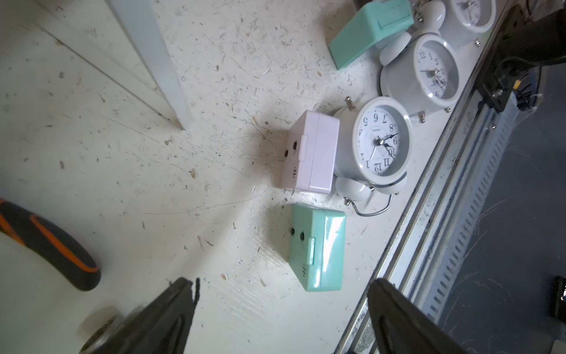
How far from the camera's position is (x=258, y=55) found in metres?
0.200

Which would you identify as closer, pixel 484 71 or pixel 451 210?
pixel 451 210

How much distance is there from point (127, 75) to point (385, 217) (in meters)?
0.299

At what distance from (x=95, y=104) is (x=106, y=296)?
141 mm

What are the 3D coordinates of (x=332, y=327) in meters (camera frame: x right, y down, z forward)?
(0.056, 0.157, 0.219)

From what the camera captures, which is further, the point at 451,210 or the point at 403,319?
the point at 451,210

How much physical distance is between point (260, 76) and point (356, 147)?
0.116 meters

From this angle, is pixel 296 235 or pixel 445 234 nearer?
pixel 296 235

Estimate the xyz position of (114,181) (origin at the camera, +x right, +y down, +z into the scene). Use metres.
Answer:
(-0.133, 0.004, 0.158)

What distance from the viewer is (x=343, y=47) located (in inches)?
8.26

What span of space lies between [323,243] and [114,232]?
16.6 cm

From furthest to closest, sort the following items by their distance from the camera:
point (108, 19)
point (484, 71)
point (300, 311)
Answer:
point (484, 71) > point (300, 311) > point (108, 19)

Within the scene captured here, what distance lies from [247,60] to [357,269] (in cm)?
24.6

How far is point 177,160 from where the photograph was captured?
0.173m

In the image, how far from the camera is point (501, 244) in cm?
31.9

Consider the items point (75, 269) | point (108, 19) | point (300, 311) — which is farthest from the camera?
point (300, 311)

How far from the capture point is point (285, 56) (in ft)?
0.688

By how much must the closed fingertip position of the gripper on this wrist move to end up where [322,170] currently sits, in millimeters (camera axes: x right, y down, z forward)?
(32, -55, 60)

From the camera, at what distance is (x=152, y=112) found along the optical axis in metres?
0.168

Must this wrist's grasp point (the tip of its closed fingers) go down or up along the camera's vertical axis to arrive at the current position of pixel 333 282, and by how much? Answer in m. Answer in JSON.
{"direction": "down", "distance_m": 0.028}

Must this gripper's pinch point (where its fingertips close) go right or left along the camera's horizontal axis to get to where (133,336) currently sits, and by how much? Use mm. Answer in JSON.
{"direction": "left", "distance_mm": 46}

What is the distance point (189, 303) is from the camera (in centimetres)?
9.1

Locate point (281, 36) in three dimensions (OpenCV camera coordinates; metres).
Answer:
(-0.001, -0.139, 0.208)

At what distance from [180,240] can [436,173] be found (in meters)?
0.332

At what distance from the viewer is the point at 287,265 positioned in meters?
0.204

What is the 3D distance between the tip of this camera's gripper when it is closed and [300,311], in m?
0.140

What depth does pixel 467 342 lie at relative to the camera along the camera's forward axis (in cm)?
28.2
